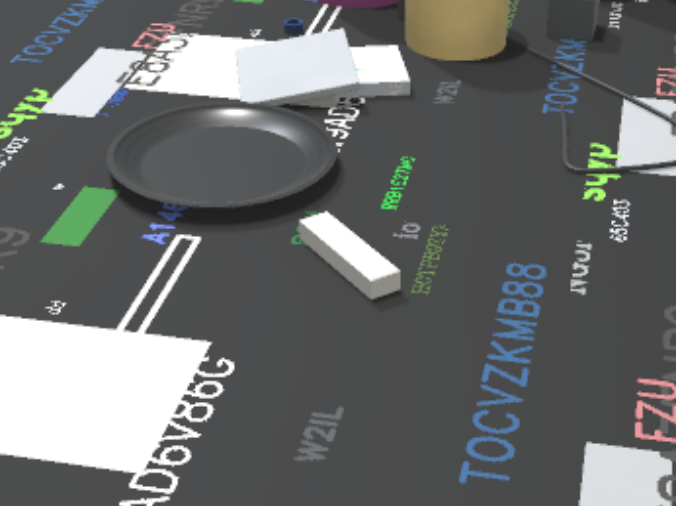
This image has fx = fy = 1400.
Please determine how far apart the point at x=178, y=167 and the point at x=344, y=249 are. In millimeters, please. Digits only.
142

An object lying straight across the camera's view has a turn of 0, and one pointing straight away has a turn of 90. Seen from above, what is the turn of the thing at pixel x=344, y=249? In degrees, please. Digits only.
58

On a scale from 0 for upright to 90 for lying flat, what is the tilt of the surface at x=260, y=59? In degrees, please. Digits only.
81

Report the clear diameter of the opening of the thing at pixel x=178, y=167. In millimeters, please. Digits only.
123

